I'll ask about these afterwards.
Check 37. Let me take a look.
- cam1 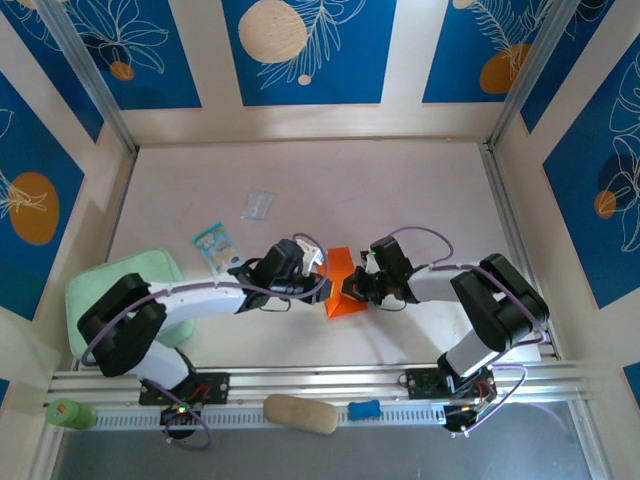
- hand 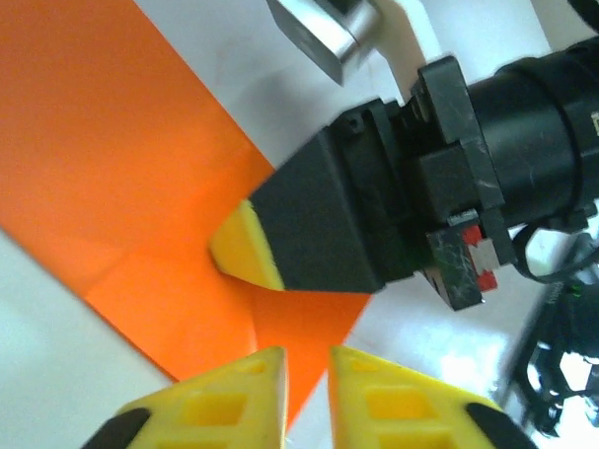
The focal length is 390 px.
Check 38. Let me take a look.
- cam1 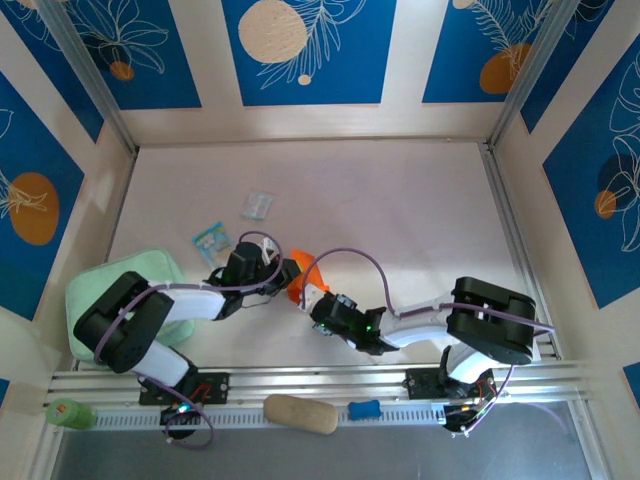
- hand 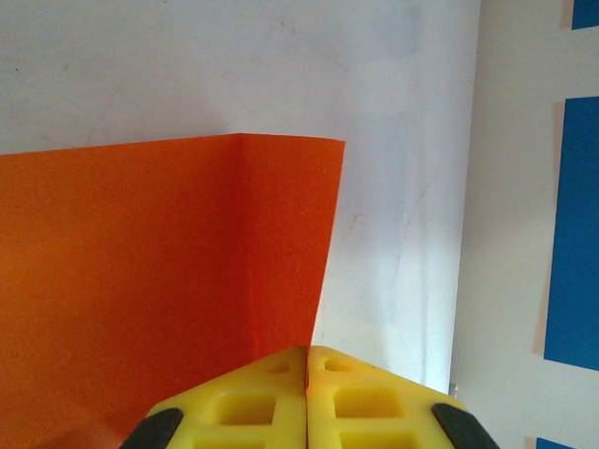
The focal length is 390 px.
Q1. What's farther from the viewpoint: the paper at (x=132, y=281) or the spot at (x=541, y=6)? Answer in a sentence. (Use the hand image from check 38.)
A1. Depth comparison of the paper at (x=132, y=281) and the spot at (x=541, y=6): the farther is the spot at (x=541, y=6).

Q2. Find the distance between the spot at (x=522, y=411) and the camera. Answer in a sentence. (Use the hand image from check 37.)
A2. From the lens, the spot at (x=522, y=411) is about 27.9 cm away.

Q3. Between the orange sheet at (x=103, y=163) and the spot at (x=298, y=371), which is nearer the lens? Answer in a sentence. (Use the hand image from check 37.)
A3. Of the spot at (x=298, y=371) and the orange sheet at (x=103, y=163), the camera is closer to the orange sheet at (x=103, y=163).

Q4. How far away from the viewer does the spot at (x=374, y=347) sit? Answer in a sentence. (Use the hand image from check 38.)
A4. The camera is separated from the spot at (x=374, y=347) by 30.8 cm.

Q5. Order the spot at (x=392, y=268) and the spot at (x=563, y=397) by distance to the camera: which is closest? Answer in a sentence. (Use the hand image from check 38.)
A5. The nearer to the camera, of the spot at (x=392, y=268) and the spot at (x=563, y=397), is the spot at (x=392, y=268).

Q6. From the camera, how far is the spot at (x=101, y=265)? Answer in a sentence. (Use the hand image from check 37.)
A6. The range from the camera to the spot at (x=101, y=265) is 13.9 cm.

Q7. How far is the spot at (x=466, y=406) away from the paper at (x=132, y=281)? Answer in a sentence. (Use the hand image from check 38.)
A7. The paper at (x=132, y=281) lies at a distance from the spot at (x=466, y=406) of about 70.4 cm.

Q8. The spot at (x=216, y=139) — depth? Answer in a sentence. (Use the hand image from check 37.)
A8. The estimated depth of the spot at (x=216, y=139) from the camera is 17.4 cm.

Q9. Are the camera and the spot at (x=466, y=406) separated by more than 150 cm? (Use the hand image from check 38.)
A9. nope

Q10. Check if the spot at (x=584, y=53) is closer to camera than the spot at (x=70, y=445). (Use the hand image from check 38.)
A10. nope

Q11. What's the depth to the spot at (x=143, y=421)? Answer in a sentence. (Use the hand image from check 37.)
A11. The camera sees the spot at (x=143, y=421) at a depth of 6.0 cm.

